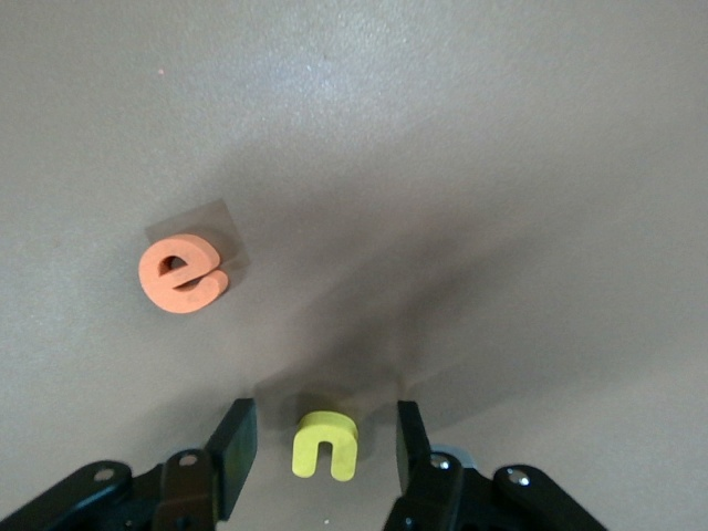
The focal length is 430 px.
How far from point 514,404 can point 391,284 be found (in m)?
0.065

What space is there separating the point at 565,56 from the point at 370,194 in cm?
7.1

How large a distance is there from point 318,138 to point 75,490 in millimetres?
113

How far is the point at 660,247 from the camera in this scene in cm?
14.0

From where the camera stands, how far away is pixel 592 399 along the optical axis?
0.155 meters

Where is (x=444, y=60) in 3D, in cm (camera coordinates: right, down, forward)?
(2.6, -6.2, 12.7)

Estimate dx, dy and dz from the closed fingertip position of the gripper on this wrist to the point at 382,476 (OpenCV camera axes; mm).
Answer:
(21, 22, 3)

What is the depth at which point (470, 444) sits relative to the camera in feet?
0.530

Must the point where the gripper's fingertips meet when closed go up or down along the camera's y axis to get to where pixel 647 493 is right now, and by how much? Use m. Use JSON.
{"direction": "down", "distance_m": 0.029}

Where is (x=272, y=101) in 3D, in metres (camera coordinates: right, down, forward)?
(-0.026, -0.051, 0.131)

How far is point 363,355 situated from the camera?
6.02 inches

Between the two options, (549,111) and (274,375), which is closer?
(549,111)

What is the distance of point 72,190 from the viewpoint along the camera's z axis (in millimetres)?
140

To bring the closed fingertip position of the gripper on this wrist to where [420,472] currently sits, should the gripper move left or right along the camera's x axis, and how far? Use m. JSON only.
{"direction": "right", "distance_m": 0.027}

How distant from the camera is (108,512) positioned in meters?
0.100

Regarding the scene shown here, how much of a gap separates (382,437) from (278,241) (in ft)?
0.274

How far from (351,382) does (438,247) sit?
0.058 meters

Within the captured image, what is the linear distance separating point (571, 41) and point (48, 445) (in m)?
0.233

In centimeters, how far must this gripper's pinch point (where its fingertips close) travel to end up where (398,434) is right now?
3.1

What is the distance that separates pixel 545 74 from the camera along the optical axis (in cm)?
12.7

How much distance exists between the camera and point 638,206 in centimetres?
13.6

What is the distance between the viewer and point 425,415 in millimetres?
159

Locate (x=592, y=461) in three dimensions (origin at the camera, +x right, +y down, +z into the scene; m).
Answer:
(0.090, 0.074, 0.162)
